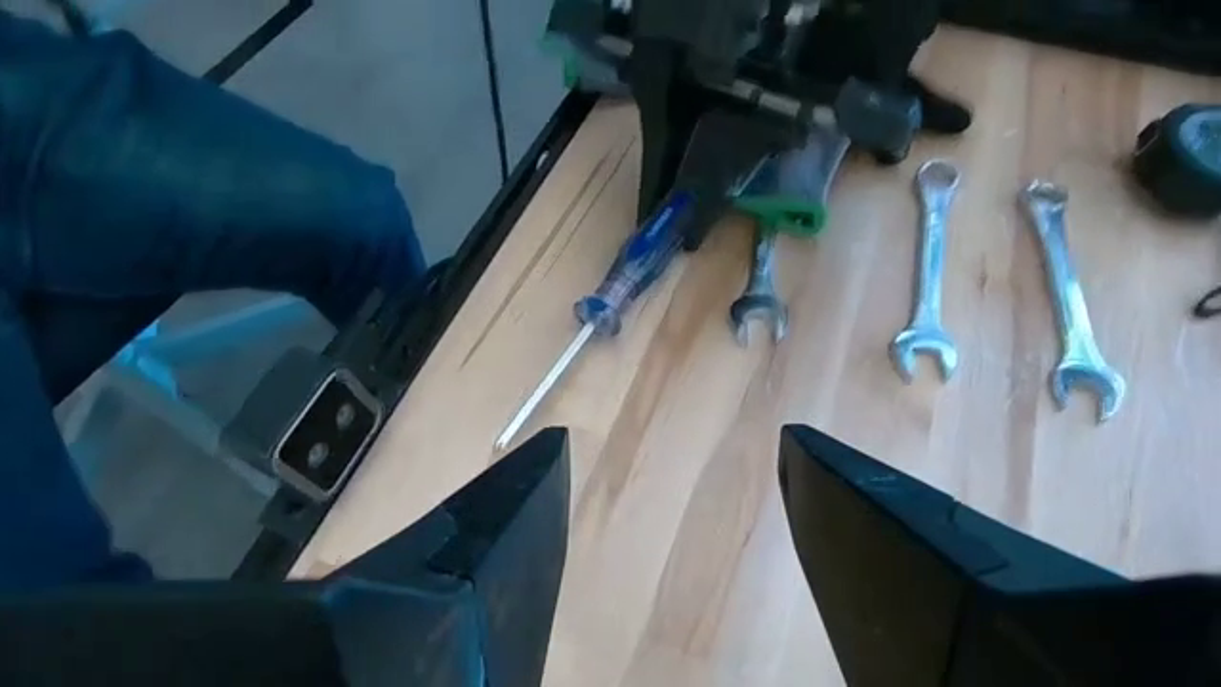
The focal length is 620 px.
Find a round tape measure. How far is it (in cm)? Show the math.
Location: (1176, 159)
Edge pixels: (1177, 109), (1177, 214)
Size in the image = 214 - 109 = 105 px
Actual size ~ 5.6 cm
Distance from the camera = focal length * actual size / size in the image = 620 * 5.6 / 105 = 33.1 cm
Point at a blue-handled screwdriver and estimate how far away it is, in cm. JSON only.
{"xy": [651, 249], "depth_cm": 30.1}
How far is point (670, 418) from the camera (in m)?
0.28
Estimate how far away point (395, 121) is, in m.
1.55
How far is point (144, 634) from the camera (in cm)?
3.5
